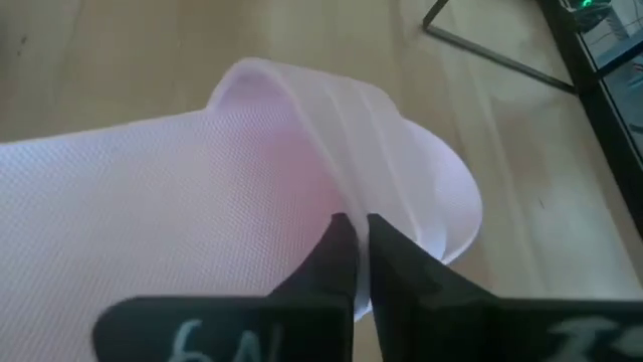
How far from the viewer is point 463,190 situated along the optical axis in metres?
0.179

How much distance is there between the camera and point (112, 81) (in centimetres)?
14.5

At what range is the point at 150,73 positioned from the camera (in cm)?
15.4

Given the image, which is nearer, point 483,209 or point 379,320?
point 379,320

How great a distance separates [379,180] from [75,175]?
11.9cm

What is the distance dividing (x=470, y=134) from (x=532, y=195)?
6.7 centimetres

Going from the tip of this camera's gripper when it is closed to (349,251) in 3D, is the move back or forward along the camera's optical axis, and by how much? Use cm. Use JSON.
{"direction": "back", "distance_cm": 2.9}

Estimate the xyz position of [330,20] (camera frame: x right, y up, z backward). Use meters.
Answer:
(0.006, 0.109, -0.221)

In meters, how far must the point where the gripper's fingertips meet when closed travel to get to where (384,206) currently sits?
0.031

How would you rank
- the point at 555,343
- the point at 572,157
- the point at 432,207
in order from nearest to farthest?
1. the point at 555,343
2. the point at 432,207
3. the point at 572,157

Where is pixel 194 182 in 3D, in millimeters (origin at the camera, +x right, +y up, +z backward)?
(-53, -1, -136)

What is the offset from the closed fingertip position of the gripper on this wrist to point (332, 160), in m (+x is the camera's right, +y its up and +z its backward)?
(-0.006, 0.026, -0.021)

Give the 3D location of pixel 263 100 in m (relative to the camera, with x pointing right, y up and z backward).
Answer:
(-0.026, 0.036, -0.148)

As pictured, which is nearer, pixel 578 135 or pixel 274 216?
pixel 274 216

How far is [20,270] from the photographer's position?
0.104 m

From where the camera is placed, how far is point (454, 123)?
23.4 cm

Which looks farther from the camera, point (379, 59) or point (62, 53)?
point (379, 59)

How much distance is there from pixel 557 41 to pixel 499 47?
122 millimetres

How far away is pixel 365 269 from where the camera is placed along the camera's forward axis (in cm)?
8.6

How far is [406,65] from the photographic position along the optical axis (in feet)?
0.776

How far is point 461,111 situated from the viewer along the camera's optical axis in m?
0.243

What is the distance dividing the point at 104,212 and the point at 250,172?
5.7cm

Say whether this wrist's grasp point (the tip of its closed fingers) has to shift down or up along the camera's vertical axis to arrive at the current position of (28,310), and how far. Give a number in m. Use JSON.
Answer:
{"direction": "down", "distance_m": 0.022}

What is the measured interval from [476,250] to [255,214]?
13.9 centimetres

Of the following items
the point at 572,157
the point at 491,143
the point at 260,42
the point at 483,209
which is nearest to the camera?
the point at 260,42

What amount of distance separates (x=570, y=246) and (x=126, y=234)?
281mm

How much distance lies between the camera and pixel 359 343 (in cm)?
14.6
